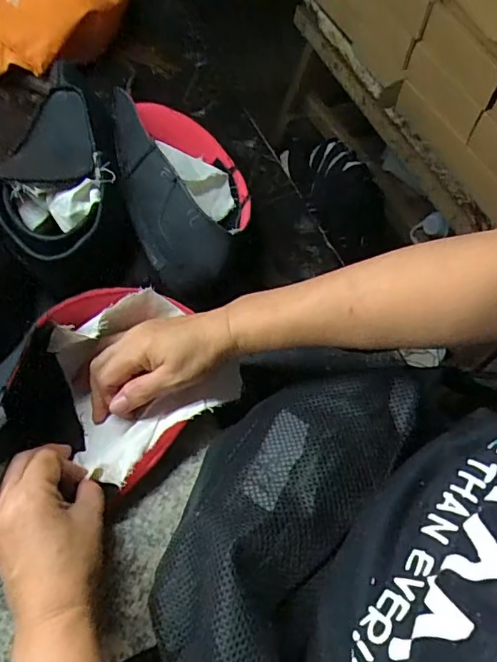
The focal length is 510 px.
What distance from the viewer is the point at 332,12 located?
1210mm

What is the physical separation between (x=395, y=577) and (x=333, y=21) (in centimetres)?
131.3

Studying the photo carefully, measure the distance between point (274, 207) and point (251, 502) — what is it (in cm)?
33.7

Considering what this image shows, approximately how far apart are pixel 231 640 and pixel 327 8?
4.395ft

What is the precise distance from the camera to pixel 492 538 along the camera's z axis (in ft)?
0.727

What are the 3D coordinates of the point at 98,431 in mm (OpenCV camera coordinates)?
(-124, 84, 426)

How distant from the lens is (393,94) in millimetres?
1054

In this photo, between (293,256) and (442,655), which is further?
(293,256)

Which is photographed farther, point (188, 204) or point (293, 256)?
point (293, 256)

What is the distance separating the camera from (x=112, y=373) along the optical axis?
1.325ft

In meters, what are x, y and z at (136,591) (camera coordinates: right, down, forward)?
(-0.083, 0.193, 0.380)

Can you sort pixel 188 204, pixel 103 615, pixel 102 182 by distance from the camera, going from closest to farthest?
1. pixel 103 615
2. pixel 188 204
3. pixel 102 182

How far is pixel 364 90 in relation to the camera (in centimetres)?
117.4

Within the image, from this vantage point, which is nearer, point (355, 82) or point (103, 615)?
point (103, 615)

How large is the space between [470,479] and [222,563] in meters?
0.165

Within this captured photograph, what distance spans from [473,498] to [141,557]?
0.822ft

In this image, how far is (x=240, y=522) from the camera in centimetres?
34.9

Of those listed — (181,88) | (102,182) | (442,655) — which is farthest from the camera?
(181,88)

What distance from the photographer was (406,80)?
0.995 meters

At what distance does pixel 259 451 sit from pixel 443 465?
0.458 feet

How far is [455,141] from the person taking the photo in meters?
0.943

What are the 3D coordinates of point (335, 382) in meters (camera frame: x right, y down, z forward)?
(0.071, 0.042, 0.421)

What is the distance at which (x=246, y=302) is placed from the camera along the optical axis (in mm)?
412
